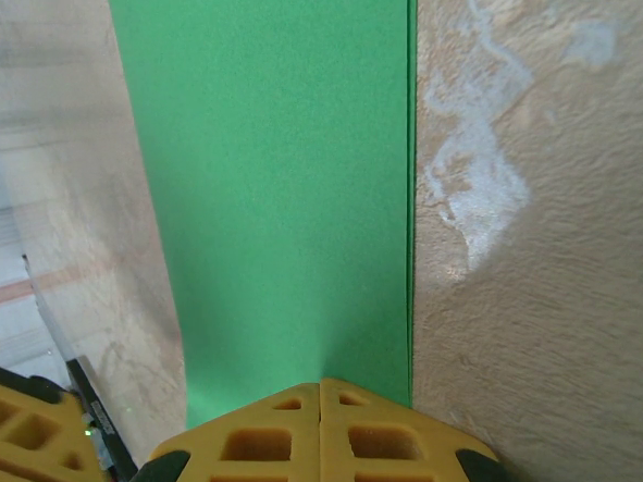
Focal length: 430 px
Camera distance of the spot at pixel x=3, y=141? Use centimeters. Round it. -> That's 38 cm.
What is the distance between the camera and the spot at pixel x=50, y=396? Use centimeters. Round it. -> It's about 13 cm away.
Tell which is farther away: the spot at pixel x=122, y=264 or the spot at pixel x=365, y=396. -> The spot at pixel x=122, y=264 sits farther back.
